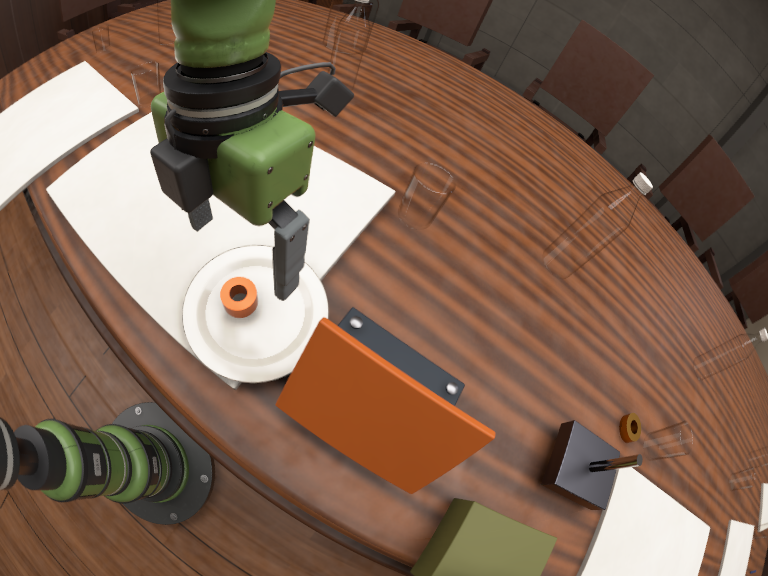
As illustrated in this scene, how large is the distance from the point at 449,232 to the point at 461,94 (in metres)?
0.649

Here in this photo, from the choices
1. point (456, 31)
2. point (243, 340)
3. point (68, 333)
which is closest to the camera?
point (243, 340)

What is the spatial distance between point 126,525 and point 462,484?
1.152m

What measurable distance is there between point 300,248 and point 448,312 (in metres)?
0.292

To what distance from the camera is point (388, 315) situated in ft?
1.400

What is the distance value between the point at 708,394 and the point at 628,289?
19.95 inches

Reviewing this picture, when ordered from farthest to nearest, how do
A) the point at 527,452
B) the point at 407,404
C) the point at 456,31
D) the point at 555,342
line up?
the point at 456,31, the point at 555,342, the point at 527,452, the point at 407,404

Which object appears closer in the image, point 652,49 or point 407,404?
point 407,404

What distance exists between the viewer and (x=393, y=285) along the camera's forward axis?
45.2 cm

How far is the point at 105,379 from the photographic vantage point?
2.726ft

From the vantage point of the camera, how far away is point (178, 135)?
125 mm

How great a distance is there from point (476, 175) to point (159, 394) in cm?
70.8

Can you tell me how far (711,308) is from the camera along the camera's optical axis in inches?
33.22

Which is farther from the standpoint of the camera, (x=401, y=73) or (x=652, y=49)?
(x=652, y=49)

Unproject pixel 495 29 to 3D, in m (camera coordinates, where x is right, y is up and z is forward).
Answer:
(1.094, 2.536, 2.291)

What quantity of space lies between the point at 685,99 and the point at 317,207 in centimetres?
354.0

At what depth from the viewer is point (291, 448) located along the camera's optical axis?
31.2 cm

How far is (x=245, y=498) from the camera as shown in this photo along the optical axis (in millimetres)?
818

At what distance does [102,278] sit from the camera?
12.84 inches

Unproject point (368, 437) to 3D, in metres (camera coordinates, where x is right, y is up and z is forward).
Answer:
(-0.013, -0.123, 0.244)

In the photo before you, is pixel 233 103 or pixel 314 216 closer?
pixel 233 103

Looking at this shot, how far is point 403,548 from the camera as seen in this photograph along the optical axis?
0.926ft

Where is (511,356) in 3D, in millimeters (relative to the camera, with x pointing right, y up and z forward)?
(192, -103, 449)
